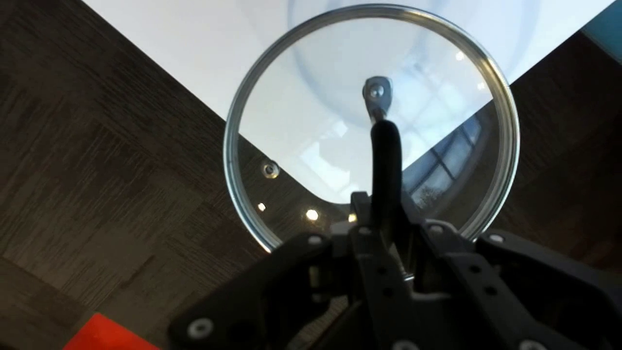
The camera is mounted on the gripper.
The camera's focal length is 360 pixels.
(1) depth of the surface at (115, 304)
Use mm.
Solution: 1235
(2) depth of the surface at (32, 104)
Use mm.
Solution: 928
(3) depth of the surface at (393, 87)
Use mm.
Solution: 226
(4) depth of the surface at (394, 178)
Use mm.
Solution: 148
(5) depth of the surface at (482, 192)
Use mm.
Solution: 230
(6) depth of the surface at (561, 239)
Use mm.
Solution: 1093
